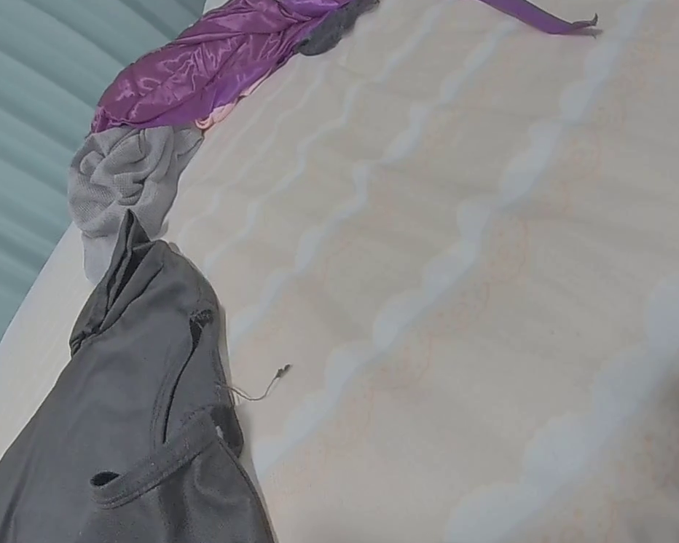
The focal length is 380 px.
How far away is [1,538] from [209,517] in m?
0.371

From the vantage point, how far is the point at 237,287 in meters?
0.232

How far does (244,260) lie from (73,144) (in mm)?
1555

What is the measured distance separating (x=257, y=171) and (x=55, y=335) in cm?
45.8

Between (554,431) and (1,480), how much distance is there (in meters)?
0.595

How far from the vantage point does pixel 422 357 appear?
0.450ft

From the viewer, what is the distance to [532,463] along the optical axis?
97 millimetres

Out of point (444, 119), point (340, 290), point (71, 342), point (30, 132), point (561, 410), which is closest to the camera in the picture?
point (561, 410)

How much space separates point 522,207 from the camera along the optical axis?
0.498 feet

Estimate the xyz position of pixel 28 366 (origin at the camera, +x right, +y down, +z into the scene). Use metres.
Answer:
(-0.567, 0.148, 0.525)

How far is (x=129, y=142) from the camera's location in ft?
1.373

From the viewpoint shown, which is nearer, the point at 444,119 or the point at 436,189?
the point at 436,189

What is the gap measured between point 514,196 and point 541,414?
88 millimetres

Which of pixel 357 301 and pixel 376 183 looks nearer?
pixel 357 301

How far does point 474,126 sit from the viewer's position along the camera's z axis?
0.194 meters

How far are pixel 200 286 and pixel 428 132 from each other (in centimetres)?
16.7

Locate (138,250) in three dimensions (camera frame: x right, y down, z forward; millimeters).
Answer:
(-191, -29, 338)

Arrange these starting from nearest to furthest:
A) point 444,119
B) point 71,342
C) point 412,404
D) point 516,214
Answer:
point 412,404 < point 516,214 < point 444,119 < point 71,342

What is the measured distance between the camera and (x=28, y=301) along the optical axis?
100.3 cm

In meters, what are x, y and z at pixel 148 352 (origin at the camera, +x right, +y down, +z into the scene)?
(-0.139, 0.056, 0.251)

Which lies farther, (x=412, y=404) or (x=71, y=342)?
(x=71, y=342)

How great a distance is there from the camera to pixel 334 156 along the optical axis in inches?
9.95

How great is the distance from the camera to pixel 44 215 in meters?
1.347
